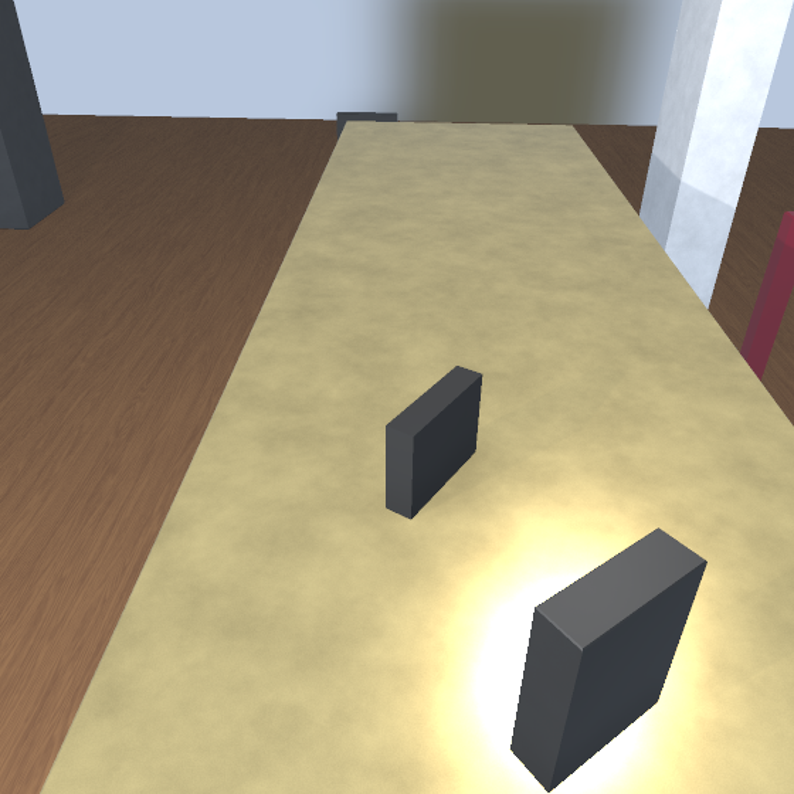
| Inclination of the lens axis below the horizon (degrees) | 33 |
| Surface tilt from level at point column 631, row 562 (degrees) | 0 |
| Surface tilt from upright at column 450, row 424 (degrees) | 0 |
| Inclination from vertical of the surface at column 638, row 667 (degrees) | 0 |
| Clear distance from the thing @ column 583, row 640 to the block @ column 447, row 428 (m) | 0.180 |
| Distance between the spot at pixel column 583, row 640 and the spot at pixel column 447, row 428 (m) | 0.256 |
